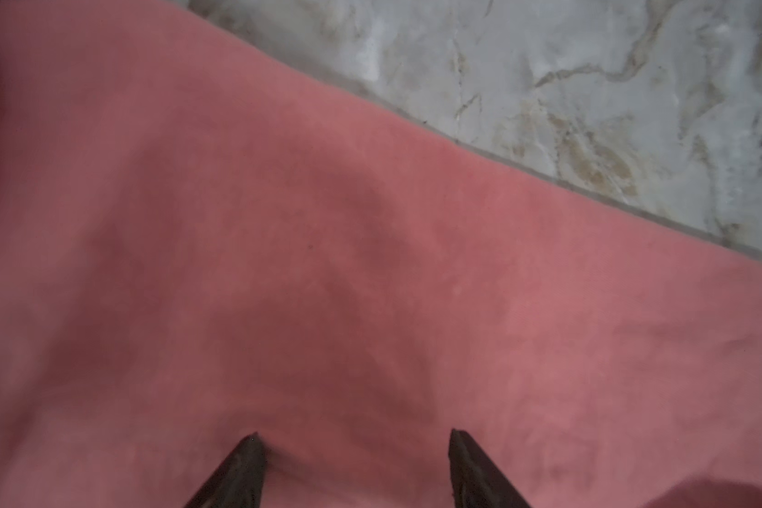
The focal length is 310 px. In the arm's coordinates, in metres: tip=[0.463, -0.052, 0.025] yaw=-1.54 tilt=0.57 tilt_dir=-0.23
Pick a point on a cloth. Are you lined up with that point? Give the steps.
Cloth: pixel (218, 256)
Where the gripper would land: (351, 445)
Gap right in the picture ≈ -0.042 m
Gap up in the picture ≈ 0.057 m
Picture right, in the arm's axes = (cos(yaw), sin(yaw)) = (cos(-1.54), sin(-1.54)) = (0.031, -1.000)
Picture up, in the arm's axes = (-sin(yaw), cos(yaw)) = (1.000, 0.031)
Move = gap right * picture right + gap up * picture up = -0.042 * (0.031, -1.000) + 0.057 * (1.000, 0.031) = (0.056, 0.044) m
New position = tip + move = (0.463, -0.052) + (0.056, 0.044) = (0.519, -0.008) m
Distance to move = sqrt(0.056^2 + 0.044^2) = 0.071 m
Lined up (within 0.02 m)? 0.071 >= 0.02, so no
